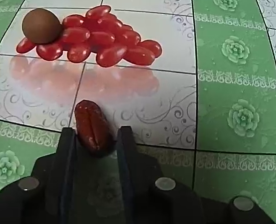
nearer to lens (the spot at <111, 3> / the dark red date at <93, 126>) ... the dark red date at <93, 126>
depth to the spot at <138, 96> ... 14 centimetres
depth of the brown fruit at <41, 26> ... 15 centimetres
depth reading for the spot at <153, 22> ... 17 centimetres
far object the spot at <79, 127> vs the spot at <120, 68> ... the spot at <120, 68>
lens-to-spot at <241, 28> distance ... 17 centimetres
